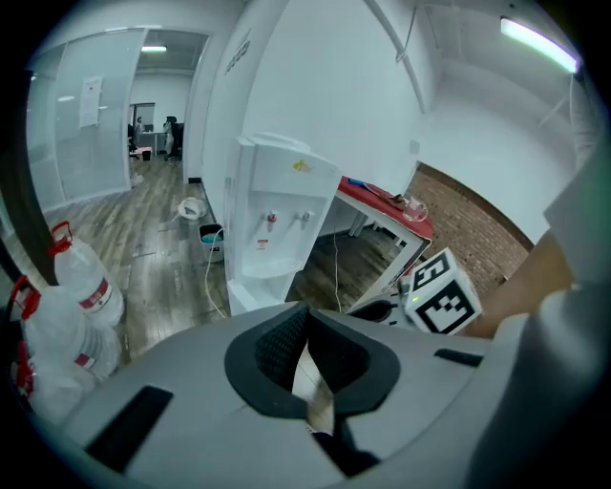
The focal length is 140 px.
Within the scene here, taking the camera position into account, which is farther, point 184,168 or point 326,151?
point 184,168

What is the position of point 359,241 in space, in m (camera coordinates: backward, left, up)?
(-1.957, -0.753, 0.017)

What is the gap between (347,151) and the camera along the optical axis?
1.01 metres

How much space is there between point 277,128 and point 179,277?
1.08 meters

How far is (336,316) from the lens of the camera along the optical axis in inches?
3.69

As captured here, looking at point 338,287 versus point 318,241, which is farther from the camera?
point 318,241

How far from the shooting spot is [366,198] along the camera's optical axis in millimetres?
606

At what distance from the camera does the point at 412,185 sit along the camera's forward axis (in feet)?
6.74

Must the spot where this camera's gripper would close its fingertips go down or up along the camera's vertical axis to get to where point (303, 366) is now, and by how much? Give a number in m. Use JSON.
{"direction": "down", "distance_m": 0.586}

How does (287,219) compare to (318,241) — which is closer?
(287,219)

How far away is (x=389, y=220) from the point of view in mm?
551

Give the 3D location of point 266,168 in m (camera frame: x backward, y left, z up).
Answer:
(-0.281, 0.083, 0.157)

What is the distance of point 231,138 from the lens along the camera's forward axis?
2.067 feet

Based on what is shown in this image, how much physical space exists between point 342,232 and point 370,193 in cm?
107.1

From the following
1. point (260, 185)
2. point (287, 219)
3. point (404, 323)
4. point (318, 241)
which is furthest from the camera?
point (318, 241)

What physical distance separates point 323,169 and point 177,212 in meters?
1.72

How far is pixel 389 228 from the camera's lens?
572 millimetres

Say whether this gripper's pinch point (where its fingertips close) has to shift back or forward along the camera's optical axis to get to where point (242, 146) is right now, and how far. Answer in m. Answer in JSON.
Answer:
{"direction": "forward", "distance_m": 0.123}

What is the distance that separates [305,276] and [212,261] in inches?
28.48

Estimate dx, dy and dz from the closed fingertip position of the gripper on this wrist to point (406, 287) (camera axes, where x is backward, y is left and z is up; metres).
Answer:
(-0.057, -0.127, -0.008)

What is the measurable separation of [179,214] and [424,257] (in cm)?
359.4

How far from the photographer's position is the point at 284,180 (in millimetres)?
320

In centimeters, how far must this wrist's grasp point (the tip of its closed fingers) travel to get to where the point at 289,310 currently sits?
2.7

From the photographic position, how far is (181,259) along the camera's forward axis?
867 mm

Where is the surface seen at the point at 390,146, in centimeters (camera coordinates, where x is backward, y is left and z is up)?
(-133.7, -97.8, 110.5)

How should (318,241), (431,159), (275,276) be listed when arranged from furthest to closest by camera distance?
(431,159) → (318,241) → (275,276)

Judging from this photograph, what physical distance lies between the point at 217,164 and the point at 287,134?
25.69 inches
